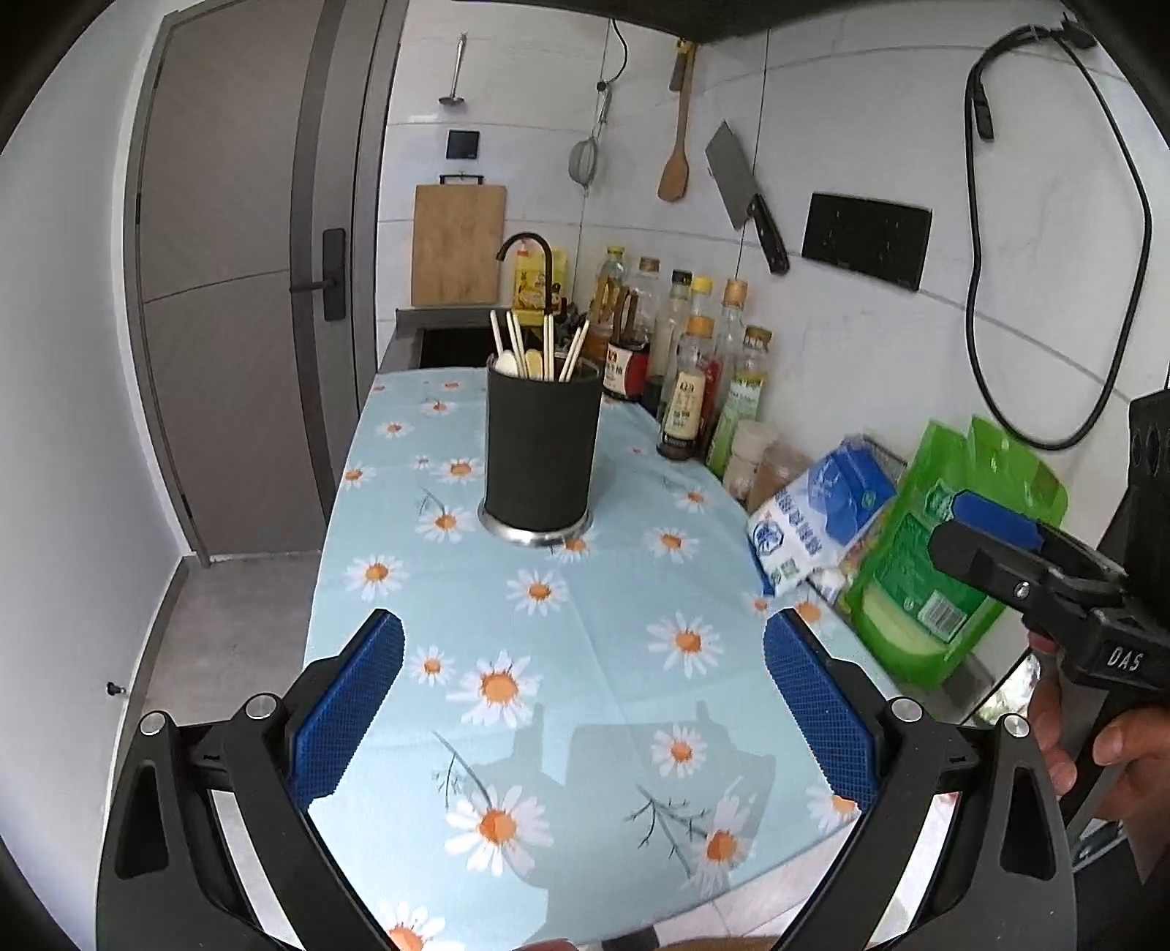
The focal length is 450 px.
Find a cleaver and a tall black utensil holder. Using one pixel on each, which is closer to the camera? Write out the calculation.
Cleaver: at (741, 196), depth ≈ 52.6 cm
Tall black utensil holder: at (542, 427), depth ≈ 38.0 cm
Depths: 38.0 < 52.6
Closer to the camera: tall black utensil holder
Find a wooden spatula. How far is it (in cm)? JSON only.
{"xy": [672, 186], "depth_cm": 68.9}
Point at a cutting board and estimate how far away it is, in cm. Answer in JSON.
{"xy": [457, 219], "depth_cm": 106.7}
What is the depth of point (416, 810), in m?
0.206
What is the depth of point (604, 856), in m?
0.197
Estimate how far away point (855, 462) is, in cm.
39.6
